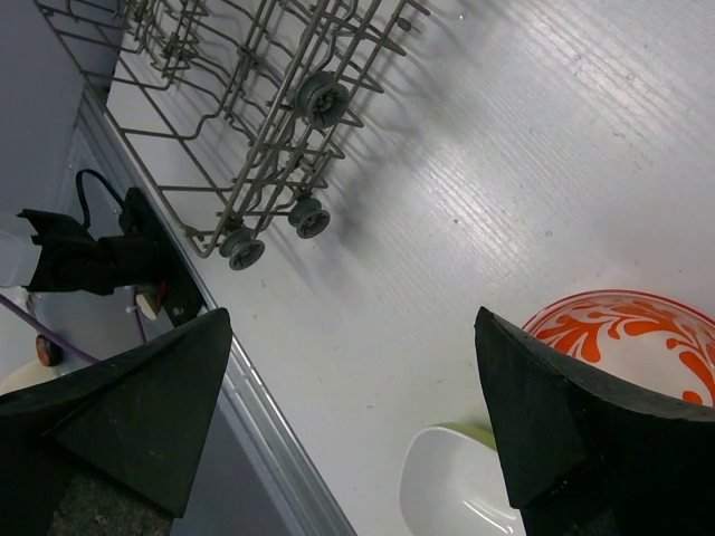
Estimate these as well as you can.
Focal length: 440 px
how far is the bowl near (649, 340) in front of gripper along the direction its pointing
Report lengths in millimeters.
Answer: about 37 mm
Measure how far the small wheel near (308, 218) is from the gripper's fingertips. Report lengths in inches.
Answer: about 8 in
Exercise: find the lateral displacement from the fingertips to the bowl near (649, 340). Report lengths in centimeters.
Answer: right: 16 cm
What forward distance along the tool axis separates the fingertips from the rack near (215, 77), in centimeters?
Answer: about 35 cm
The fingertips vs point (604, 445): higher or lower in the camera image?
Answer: higher
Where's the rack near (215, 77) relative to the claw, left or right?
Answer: left
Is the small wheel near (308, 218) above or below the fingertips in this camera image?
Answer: above
